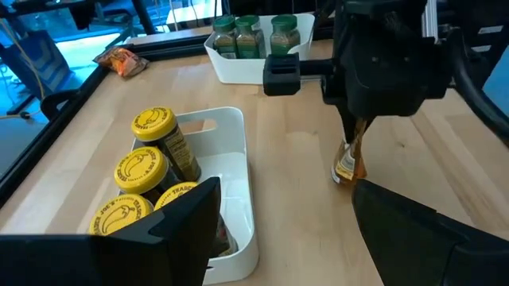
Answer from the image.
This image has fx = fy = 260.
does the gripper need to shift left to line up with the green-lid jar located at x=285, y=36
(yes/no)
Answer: No.
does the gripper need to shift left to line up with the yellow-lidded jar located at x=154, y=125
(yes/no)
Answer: Yes.
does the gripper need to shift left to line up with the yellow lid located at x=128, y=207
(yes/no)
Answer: Yes.
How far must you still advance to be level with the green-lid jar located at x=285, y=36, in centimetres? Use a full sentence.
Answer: The gripper's remaining advance to be level with the green-lid jar located at x=285, y=36 is 38.4 centimetres.
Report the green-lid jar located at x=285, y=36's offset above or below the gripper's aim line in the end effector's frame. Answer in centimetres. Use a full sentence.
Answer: The gripper's vertical error to the green-lid jar located at x=285, y=36, expressed in its own frame, is 8.1 centimetres up.
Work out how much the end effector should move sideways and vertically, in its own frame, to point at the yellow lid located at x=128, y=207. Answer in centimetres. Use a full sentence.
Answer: The alignment correction needed for the yellow lid located at x=128, y=207 in the gripper's frame is 11.5 centimetres left and 6.3 centimetres down.
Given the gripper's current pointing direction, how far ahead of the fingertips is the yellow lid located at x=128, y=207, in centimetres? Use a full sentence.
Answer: The along-axis distance from the fingertips to the yellow lid located at x=128, y=207 works out to 8.2 centimetres.
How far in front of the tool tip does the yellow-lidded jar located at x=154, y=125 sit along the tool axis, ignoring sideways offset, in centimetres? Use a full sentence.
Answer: The forward offset of the yellow-lidded jar located at x=154, y=125 from the gripper's fingertips along the gripper's axis is 17.2 centimetres.
